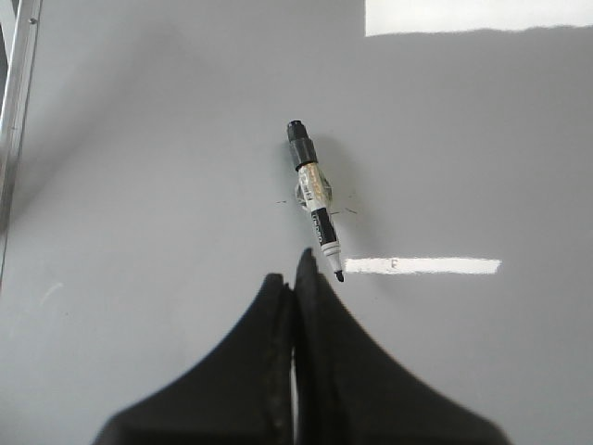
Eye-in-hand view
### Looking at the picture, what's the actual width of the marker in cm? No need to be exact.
Maybe 2cm.

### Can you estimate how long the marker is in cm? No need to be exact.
Roughly 13cm at its longest.

